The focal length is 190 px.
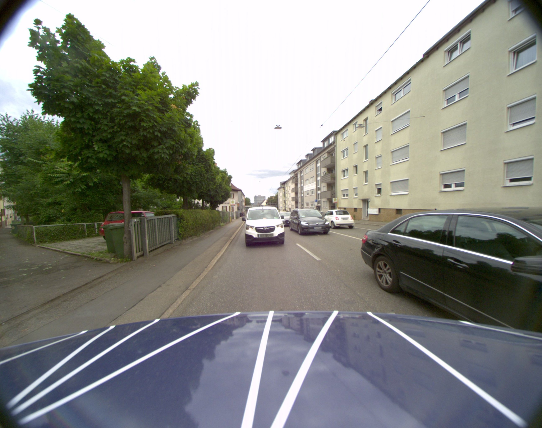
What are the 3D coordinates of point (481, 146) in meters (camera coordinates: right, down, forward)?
(12.32, -4.07, 11.21)

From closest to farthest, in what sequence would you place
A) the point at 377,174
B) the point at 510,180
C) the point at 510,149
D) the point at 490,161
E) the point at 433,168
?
the point at 510,149
the point at 490,161
the point at 510,180
the point at 433,168
the point at 377,174

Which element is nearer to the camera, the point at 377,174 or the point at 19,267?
the point at 19,267

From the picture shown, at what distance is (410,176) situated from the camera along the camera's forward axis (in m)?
16.3

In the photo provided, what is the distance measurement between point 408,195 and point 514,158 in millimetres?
6810

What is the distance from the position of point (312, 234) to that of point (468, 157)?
10858mm

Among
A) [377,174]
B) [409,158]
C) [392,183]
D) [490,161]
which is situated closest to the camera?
[490,161]

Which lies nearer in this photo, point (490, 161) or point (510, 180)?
point (490, 161)

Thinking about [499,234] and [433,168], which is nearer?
[499,234]

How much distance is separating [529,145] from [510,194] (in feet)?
7.84

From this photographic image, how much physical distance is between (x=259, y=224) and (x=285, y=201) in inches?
2695

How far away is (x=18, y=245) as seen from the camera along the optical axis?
11.2 m

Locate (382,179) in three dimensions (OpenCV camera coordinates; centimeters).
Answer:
(1145, -378, 1980)

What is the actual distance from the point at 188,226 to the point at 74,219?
9.79 metres

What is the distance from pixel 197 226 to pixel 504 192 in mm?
16830

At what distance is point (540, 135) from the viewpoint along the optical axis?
349 inches

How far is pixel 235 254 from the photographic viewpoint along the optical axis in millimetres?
7642

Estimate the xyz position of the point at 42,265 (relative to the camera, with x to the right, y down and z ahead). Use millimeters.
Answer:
(-7679, 1641, 6357)

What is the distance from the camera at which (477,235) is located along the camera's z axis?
2.16 m

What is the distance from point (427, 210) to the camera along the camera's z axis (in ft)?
48.6

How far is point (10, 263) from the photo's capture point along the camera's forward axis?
22.6ft

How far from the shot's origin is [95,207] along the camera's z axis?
53.3 ft

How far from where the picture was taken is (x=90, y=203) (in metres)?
13.6
